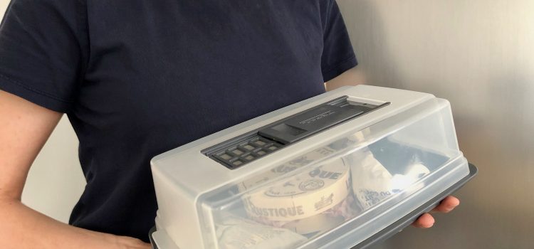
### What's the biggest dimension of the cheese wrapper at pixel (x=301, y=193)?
11 centimeters.

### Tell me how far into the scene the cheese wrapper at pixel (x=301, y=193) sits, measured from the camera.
67 centimeters.

